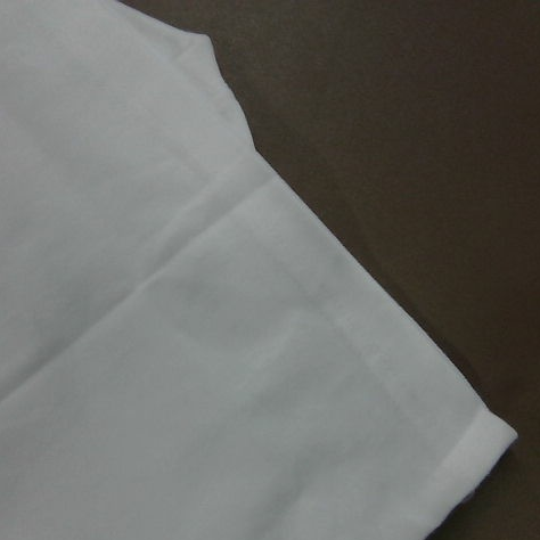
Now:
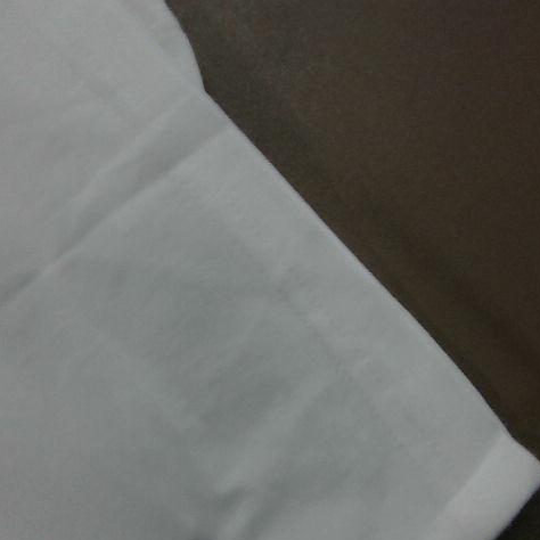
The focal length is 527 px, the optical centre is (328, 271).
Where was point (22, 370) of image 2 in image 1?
[122, 363]
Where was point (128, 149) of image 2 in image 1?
[198, 196]
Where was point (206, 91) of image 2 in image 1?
[257, 150]
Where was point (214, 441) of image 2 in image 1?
[267, 414]
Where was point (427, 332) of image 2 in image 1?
[426, 332]
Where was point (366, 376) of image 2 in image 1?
[379, 365]
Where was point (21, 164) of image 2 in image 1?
[117, 207]
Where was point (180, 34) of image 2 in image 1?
[235, 106]
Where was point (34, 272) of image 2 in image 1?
[130, 289]
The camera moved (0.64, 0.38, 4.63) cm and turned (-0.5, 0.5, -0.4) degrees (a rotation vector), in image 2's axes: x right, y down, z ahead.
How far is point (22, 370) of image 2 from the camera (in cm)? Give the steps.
Match in image 1: (122, 363)
Lens distortion: small
With the camera's turn undone = (122, 363) rotated by (0.5, -0.5, 0.4) degrees = (116, 357)
Parallax in x = 116 - 22 = 94 px
Pixels from centre = 116 - 328 = -212 px
Depth = (focal length * move right - pixels from centre * move ahead) / parallax = (527 * 0.64 - (-212) * 4.63) / 94 = (337.28 - (-981.56)) / 94 = 1318.84 / 94 = 14.0 cm
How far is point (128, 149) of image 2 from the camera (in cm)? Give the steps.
Match in image 1: (198, 196)
Lens distortion: small
With the camera's turn undone = (198, 196) rotated by (0.5, -0.5, 0.4) degrees = (193, 190)
Parallax in x = 193 - 128 = 65 px
Pixels from centre = 193 - 328 = -135 px
Depth = (focal length * move right - pixels from centre * move ahead) / parallax = (527 * 0.64 - (-135) * 4.63) / 65 = (337.28 - (-625.05)) / 65 = 962.33 / 65 = 14.8 cm
